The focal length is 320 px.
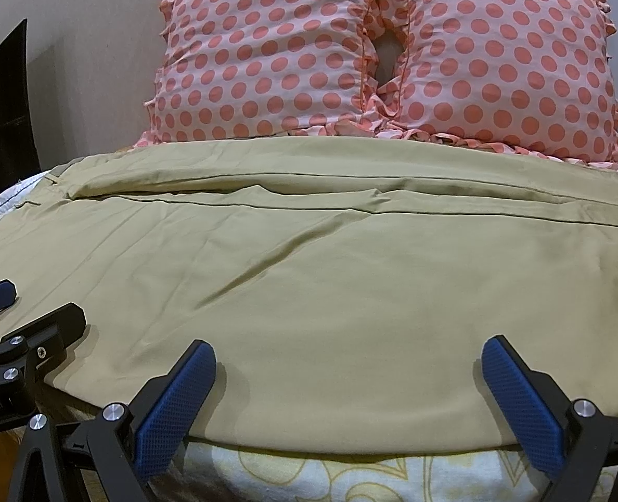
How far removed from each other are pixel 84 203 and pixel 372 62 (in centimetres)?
49.2

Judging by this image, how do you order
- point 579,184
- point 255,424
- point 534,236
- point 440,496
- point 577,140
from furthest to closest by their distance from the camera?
point 577,140
point 579,184
point 534,236
point 255,424
point 440,496

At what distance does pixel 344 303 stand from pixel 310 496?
0.276 feet

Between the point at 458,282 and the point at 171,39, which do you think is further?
the point at 171,39

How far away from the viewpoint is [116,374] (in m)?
0.110

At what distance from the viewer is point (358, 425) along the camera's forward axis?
3.47 inches

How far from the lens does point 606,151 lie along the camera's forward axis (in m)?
0.319

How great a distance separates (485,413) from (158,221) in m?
0.245

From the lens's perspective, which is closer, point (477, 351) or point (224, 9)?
point (477, 351)

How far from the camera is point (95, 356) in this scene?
4.62 inches

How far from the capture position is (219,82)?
1.590 ft

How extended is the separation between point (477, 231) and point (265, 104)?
0.408 meters

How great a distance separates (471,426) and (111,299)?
0.177 m

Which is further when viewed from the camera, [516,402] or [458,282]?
[458,282]

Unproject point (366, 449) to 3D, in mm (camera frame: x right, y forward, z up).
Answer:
(15, 81, -59)

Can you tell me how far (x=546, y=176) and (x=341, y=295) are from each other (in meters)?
0.275

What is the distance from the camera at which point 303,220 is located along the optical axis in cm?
21.4

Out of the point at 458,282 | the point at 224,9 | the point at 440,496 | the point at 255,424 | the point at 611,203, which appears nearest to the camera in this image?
the point at 440,496

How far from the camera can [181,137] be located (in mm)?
543

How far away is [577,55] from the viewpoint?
0.950 ft

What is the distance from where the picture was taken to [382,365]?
10.9 cm

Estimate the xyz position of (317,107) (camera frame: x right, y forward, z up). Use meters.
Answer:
(0.008, 0.462, 0.221)

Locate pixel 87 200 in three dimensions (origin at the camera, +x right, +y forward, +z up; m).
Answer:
(-0.261, 0.306, 0.058)
